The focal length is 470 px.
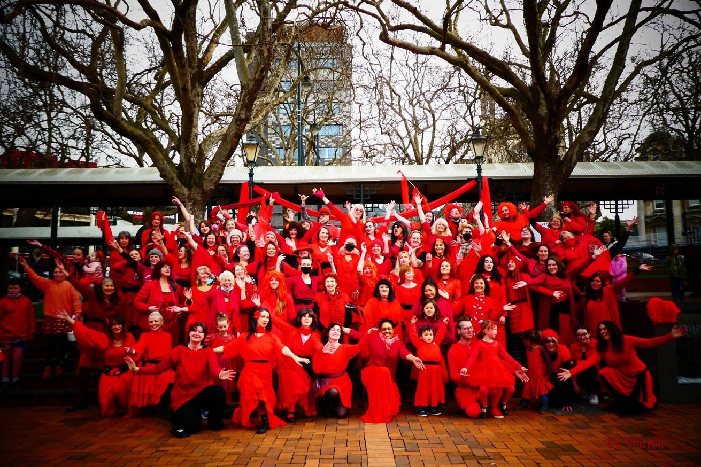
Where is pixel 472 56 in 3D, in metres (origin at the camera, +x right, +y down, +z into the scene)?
(2.61, -3.79, 10.06)

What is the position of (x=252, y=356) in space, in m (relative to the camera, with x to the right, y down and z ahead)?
(-1.16, 1.45, 5.57)

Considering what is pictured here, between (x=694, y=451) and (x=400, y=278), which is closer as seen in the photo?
(x=694, y=451)

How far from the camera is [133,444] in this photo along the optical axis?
16.1ft

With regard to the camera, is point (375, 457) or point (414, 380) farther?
point (414, 380)

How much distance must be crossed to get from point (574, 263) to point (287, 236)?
4915 mm

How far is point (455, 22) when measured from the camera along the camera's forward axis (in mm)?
10727

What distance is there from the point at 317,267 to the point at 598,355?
4052 mm

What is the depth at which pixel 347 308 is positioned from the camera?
642cm

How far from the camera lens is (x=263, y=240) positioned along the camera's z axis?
816cm

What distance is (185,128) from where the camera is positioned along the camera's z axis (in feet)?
29.3

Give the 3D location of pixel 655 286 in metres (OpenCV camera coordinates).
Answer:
(9.69, 1.69, 14.95)

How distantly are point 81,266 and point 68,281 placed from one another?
1252 mm

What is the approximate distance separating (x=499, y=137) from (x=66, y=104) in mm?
13191

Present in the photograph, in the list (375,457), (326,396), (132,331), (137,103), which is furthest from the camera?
(137,103)

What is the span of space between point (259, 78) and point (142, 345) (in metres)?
5.27

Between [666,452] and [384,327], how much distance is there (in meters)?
3.11

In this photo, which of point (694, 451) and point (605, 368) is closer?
point (694, 451)

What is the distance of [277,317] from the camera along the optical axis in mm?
6074

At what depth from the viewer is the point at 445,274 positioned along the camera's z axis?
267 inches

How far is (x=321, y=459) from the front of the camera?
441cm

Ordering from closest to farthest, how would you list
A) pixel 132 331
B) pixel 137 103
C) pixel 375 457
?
pixel 375 457, pixel 132 331, pixel 137 103

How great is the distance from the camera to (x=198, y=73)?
9.16 m
